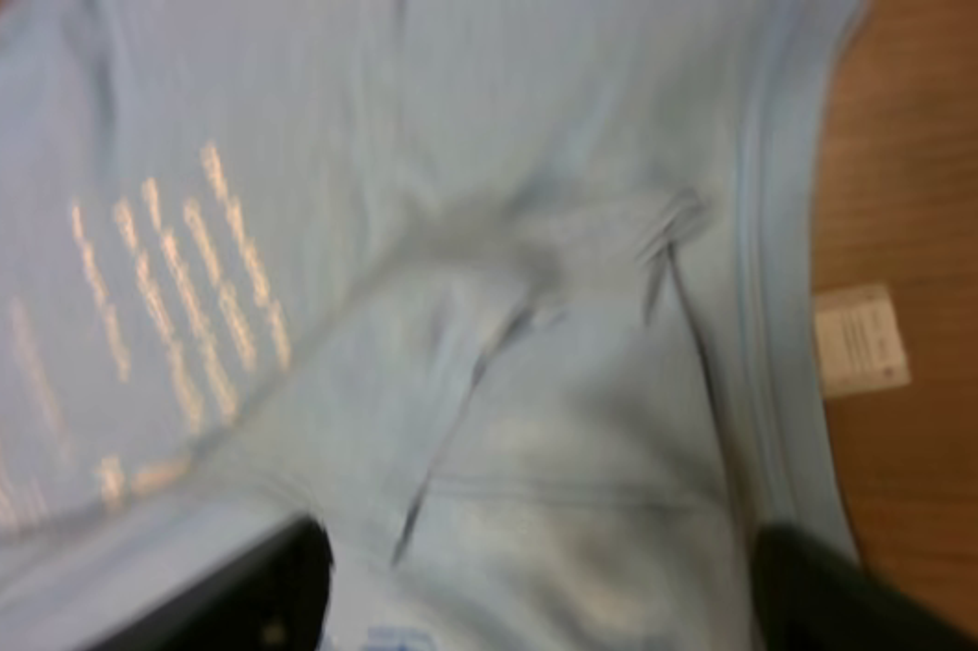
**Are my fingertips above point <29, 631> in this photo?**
Yes.

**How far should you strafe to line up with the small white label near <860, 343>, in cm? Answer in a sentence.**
The arm's lateral step to align the jaws with the small white label near <860, 343> is 9.6 cm right.

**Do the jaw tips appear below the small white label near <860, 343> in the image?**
Yes.

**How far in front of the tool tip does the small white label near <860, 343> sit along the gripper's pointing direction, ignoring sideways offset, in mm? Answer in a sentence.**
For the fingertips to be even with the small white label near <860, 343>, the arm must advance 92 mm.

